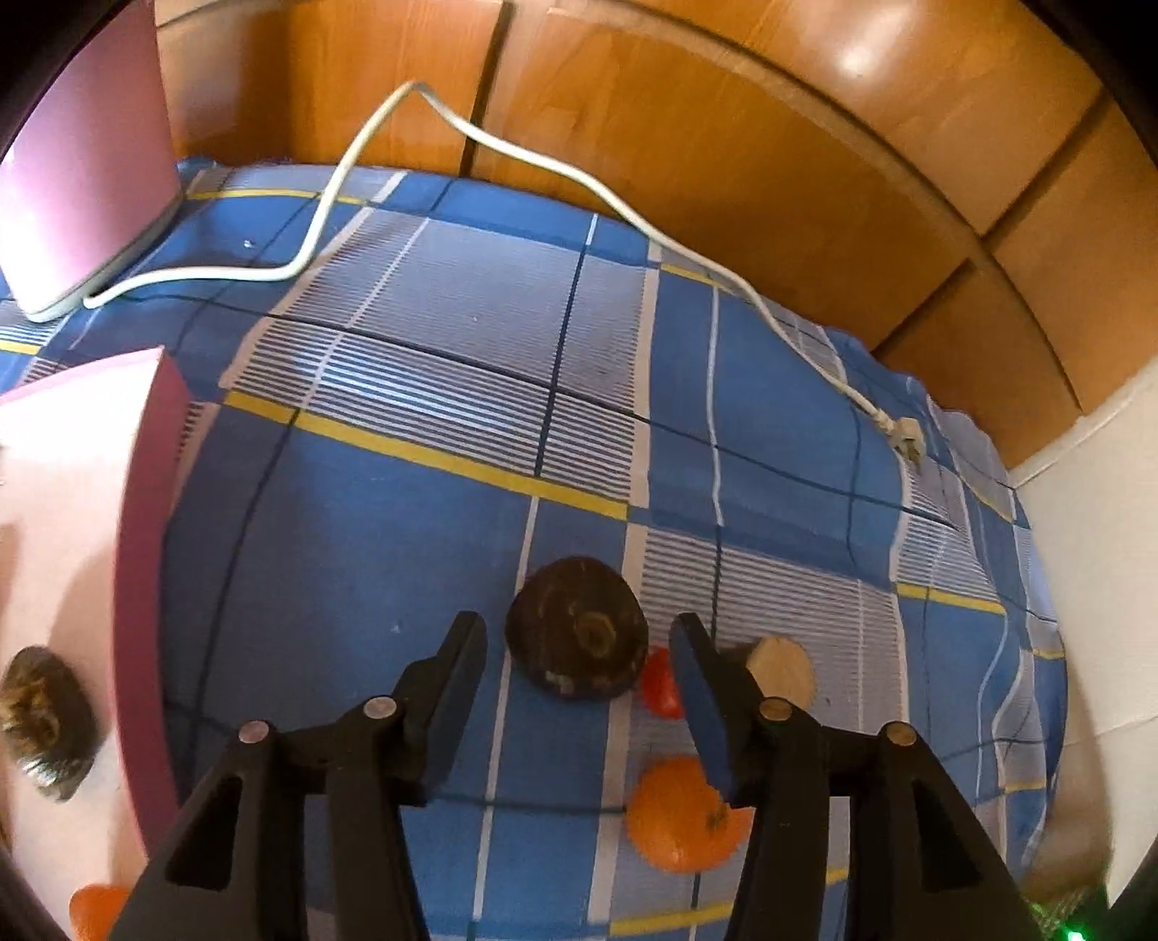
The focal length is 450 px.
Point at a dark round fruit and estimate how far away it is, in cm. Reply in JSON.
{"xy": [577, 638], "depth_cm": 11.9}
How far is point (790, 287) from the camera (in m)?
0.290
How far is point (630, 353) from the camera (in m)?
0.201
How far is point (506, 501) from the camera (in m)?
0.151
